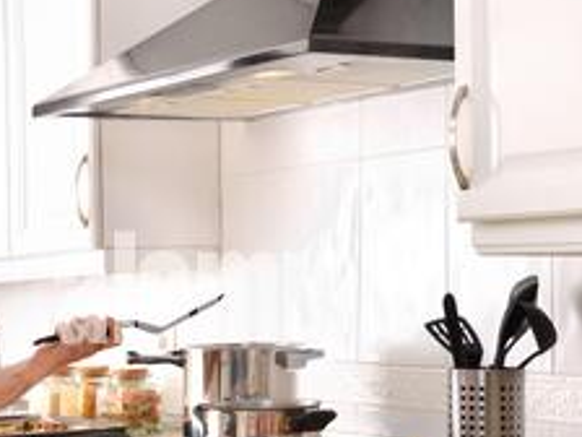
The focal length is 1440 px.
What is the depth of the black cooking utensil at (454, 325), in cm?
235.4
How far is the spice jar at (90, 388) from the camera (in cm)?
339.2
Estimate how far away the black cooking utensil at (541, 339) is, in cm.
228.9
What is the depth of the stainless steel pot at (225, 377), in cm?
270.1
